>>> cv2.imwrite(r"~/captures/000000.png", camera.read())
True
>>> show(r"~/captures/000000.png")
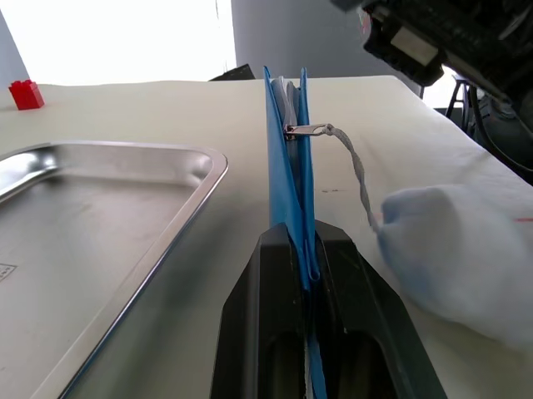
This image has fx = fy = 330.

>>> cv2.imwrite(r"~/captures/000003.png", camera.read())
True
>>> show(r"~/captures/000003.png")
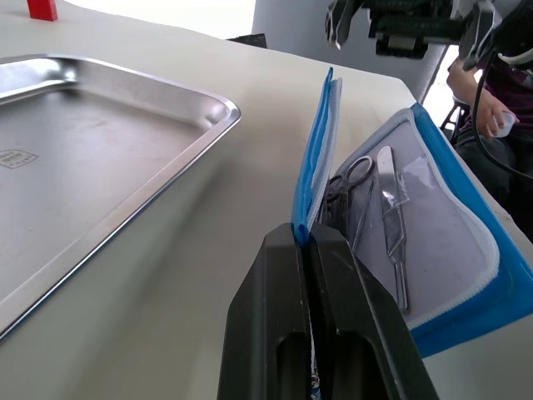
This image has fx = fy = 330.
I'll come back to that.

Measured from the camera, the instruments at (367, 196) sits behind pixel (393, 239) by 39mm.
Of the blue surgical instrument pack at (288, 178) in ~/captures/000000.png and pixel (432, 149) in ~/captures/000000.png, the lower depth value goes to the blue surgical instrument pack at (288, 178) in ~/captures/000000.png.
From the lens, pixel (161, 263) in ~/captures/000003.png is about 162mm away.
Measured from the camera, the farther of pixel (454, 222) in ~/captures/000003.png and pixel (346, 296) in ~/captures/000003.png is pixel (454, 222) in ~/captures/000003.png.
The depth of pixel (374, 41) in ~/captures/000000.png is 132mm.
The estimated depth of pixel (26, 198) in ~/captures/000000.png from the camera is 283mm.
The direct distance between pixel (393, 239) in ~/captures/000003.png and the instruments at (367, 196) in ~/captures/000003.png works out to 43mm.
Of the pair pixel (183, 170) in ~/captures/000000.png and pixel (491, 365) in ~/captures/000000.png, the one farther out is pixel (183, 170) in ~/captures/000000.png.
